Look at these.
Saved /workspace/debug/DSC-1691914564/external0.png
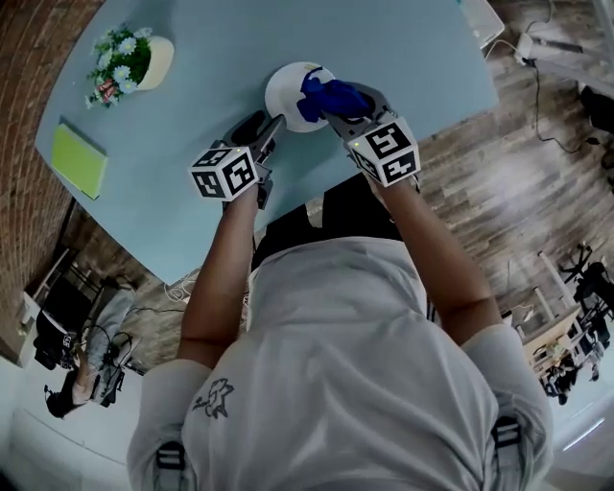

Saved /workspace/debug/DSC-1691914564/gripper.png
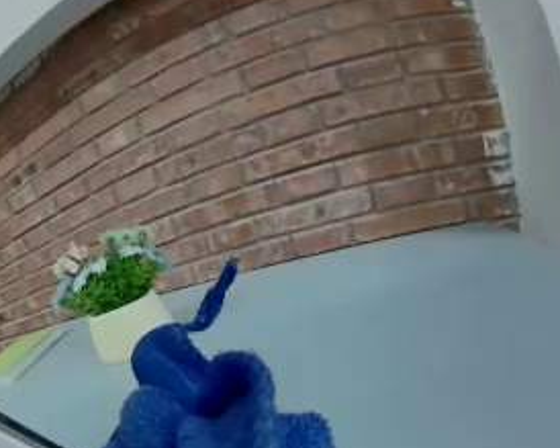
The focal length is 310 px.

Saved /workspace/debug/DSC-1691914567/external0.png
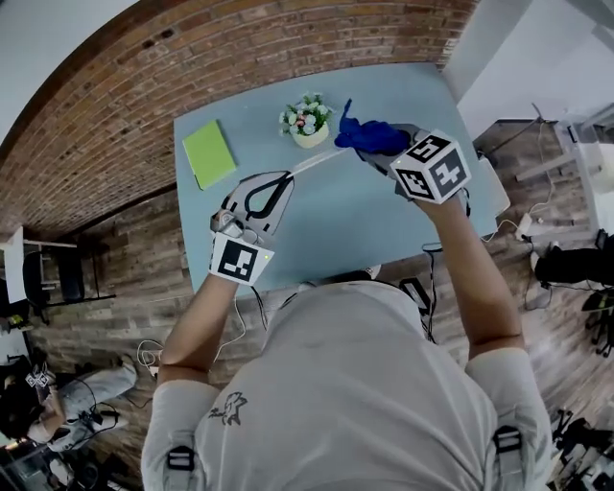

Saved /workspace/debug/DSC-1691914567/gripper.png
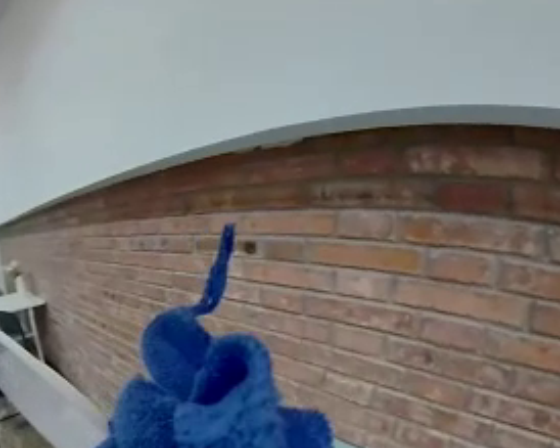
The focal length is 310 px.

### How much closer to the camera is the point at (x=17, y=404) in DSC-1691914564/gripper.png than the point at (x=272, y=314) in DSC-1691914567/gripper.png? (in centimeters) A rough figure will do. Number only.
42

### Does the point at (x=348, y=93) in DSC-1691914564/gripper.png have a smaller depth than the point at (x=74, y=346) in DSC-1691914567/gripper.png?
Yes.

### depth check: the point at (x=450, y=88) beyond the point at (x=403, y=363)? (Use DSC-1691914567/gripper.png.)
No.

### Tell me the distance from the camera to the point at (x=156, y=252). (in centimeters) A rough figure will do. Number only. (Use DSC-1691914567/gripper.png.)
99

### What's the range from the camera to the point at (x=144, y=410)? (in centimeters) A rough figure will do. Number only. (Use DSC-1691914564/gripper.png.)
7

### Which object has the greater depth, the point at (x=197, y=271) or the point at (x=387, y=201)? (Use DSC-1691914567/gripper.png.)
point at (x=197, y=271)

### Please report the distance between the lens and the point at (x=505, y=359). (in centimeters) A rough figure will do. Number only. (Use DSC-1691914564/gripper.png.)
21

